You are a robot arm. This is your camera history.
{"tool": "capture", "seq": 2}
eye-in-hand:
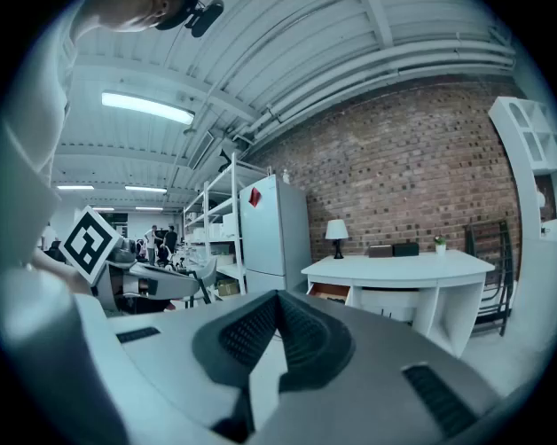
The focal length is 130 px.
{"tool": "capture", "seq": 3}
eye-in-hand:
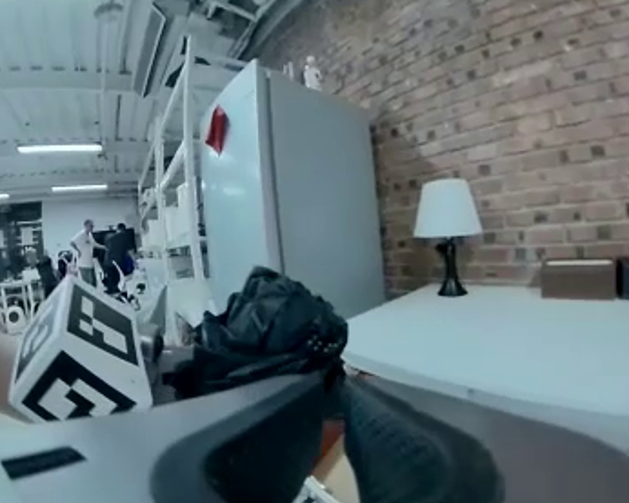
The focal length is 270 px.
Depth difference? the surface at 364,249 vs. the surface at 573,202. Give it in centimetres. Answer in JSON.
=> {"value_cm": 45}
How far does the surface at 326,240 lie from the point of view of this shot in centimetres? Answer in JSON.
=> {"value_cm": 92}
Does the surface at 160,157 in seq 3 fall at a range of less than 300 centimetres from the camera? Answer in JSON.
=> {"value": true}
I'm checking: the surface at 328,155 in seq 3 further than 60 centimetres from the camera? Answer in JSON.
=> {"value": true}
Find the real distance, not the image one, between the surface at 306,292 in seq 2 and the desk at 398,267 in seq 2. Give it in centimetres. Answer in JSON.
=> {"value_cm": 93}
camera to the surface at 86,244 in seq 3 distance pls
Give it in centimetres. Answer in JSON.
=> {"value_cm": 476}
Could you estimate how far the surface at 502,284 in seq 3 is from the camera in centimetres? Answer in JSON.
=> {"value_cm": 81}
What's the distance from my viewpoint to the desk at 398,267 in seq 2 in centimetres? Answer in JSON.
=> {"value_cm": 67}
